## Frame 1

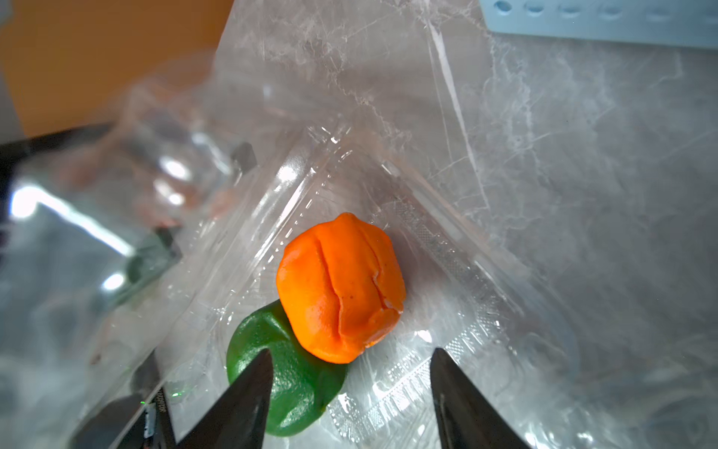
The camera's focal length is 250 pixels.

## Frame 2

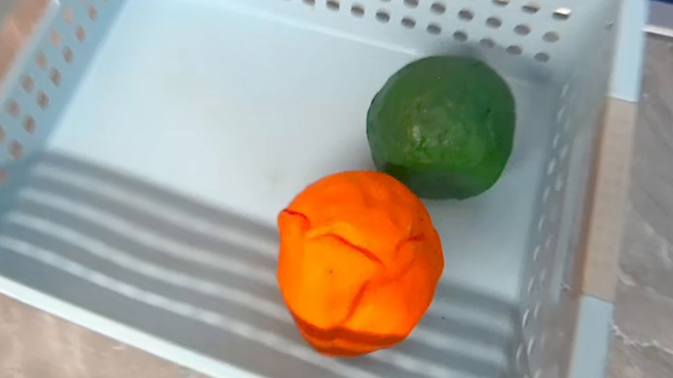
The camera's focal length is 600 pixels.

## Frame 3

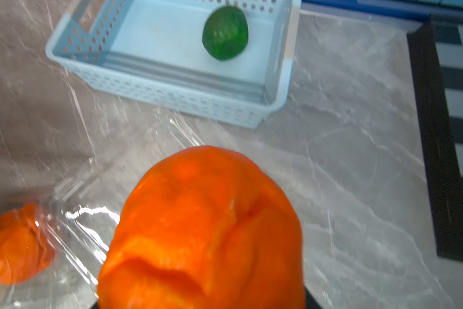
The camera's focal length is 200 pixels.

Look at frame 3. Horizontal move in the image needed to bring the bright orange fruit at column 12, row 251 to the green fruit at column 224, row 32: right.
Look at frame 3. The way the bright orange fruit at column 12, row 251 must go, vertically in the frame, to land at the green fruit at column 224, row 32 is up.
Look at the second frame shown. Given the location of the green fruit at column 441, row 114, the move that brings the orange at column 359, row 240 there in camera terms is 0.040 meters to the right, 0.049 meters up and 0.034 meters forward.
